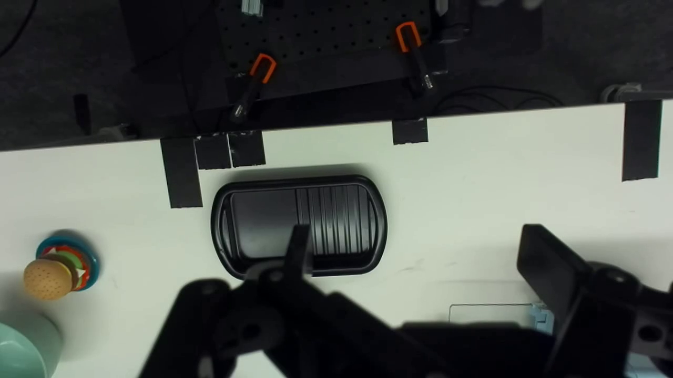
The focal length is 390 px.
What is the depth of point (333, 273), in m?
0.58
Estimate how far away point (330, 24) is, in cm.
51.7
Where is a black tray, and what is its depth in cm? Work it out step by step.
Position in the image: (335, 202)
Endpoints: (212, 232), (386, 222)
Span in pixels = √((386 - 212)² + (232 - 222)²) = 174 px
Physical span ≈ 26.1 cm
Distance from the camera = focal length × physical span / span in pixels = 390 × 26.1 / 174 = 58.5 cm
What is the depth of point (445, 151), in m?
0.56
